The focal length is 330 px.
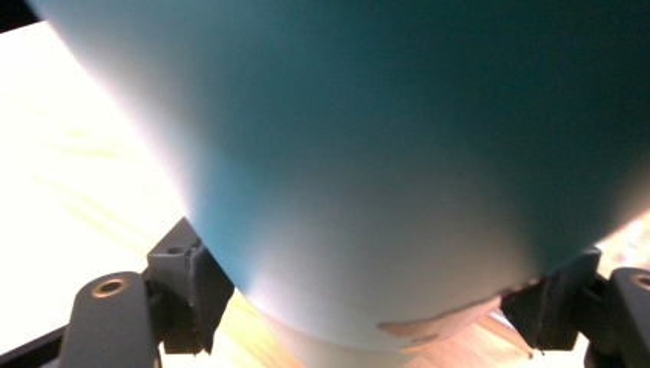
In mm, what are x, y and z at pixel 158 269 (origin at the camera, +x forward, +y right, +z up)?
(68, -34, -18)

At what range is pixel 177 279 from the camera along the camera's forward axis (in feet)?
0.225

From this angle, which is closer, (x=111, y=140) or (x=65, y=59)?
(x=111, y=140)

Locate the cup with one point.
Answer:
[384,154]

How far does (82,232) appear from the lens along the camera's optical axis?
0.212 meters

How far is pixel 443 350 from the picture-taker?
0.165 m

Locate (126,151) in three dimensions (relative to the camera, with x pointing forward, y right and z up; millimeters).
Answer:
(265, -158, 26)

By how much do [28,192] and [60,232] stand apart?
5.3 cm

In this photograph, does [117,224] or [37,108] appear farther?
[37,108]

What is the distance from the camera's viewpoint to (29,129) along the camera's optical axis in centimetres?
28.2

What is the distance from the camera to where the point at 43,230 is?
8.39 inches

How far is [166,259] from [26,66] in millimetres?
425

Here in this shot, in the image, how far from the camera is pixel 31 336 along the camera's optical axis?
16.9 centimetres

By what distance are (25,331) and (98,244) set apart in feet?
0.177

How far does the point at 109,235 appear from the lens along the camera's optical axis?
0.211 meters

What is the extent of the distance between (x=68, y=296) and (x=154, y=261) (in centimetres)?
16.4

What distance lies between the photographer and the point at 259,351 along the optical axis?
6.50 inches

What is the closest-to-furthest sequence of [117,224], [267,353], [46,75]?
[267,353]
[117,224]
[46,75]
